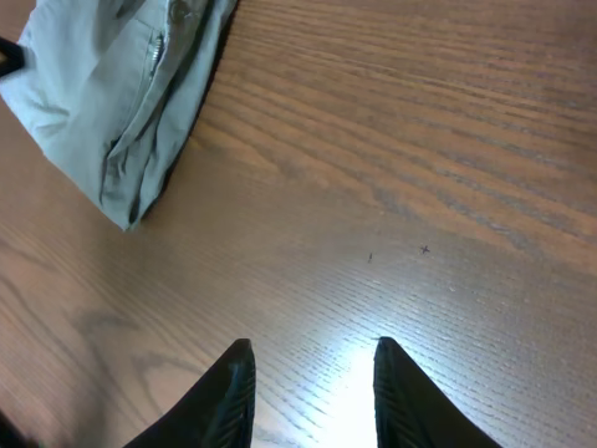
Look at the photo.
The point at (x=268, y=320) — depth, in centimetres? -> 32.2 cm.
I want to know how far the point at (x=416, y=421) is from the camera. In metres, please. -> 0.060 m.
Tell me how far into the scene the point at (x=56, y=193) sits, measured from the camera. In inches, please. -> 18.6 in.
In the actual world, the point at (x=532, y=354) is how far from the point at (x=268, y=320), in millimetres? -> 186 mm.
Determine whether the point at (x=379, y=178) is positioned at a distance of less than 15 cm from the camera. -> No.
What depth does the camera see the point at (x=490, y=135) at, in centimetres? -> 24.9 cm.
